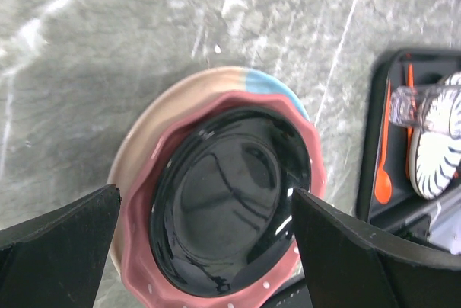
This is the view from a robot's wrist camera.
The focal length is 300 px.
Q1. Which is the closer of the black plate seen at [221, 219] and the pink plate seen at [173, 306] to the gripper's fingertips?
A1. the black plate

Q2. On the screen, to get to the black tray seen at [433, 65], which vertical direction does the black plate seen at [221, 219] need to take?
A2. up

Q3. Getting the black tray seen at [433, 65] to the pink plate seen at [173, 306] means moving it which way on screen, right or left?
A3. left

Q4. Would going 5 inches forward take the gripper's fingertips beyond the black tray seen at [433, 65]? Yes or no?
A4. no

